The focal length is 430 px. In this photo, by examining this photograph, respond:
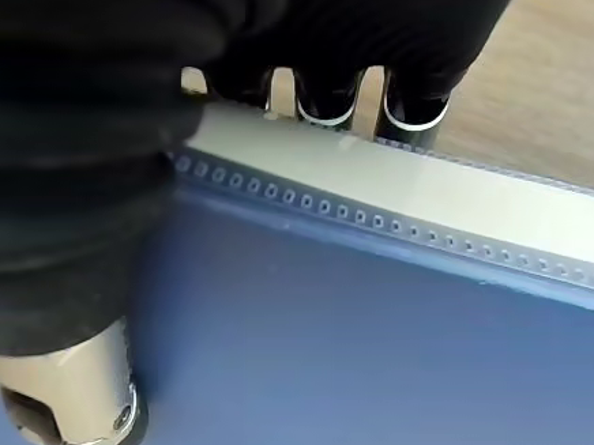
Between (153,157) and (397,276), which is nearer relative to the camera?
(153,157)

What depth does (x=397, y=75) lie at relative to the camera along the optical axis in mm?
125

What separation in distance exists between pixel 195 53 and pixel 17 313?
49mm

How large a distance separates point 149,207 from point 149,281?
0.092 feet

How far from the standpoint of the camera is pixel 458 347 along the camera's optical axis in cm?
9.5

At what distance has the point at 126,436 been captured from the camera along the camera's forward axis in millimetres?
96

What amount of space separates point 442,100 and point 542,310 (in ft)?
0.23

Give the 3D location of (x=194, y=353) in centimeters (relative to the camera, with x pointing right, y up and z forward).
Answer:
(-2.5, -3.2, 9.9)

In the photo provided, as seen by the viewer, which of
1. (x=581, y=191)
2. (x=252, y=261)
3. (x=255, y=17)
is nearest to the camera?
(x=255, y=17)

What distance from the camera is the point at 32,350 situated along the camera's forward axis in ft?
0.22

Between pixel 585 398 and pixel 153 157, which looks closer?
pixel 153 157

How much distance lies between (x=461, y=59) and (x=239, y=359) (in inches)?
3.38

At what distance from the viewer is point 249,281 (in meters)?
0.09

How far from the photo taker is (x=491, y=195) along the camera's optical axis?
100 mm

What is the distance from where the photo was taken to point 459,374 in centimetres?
9.8

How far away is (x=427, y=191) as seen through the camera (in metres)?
0.10

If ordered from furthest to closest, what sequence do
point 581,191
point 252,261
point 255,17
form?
point 581,191 > point 252,261 > point 255,17

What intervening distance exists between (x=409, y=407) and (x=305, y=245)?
0.05 m

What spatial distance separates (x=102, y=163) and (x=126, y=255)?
0.066ft

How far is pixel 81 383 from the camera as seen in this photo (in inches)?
3.00

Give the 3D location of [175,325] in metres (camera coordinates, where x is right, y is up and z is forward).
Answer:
(-0.028, -0.024, 0.095)

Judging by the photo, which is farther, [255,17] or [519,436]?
[519,436]

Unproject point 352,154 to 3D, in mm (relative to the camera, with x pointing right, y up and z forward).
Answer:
(11, 14, 99)
